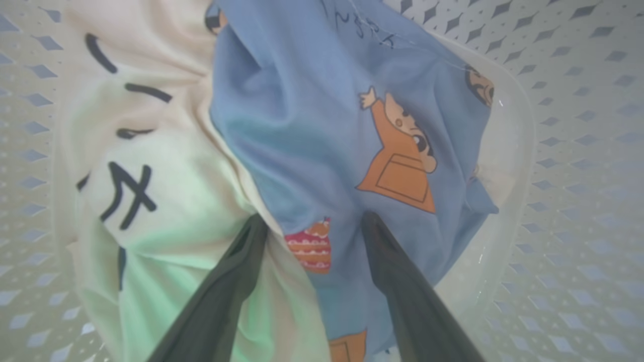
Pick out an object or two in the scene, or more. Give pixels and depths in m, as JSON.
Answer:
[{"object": "clothes", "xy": [322, 125], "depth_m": 0.071}, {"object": "cream garment", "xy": [150, 165], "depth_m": 0.080}, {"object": "basket", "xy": [578, 150], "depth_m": 0.111}]

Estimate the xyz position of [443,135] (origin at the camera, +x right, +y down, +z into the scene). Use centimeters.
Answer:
(5.0, -1.6, 10.1)

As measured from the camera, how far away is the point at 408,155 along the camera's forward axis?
0.089 metres

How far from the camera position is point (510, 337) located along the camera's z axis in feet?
0.397

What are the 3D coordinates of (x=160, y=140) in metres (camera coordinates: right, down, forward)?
(-0.052, -0.011, 0.079)

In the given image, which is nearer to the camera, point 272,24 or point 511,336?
point 272,24

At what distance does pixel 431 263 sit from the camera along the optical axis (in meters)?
0.101

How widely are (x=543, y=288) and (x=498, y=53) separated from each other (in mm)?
116

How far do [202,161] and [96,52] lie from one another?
0.179ft

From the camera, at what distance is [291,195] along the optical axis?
0.250 feet

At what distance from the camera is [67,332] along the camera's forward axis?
0.102 m

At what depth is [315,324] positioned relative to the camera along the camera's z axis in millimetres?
92

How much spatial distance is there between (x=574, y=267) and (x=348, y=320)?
106 mm

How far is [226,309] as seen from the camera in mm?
68

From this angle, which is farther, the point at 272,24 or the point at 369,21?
the point at 369,21

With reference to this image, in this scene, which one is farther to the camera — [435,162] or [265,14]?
[435,162]

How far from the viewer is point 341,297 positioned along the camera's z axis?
9.0 cm
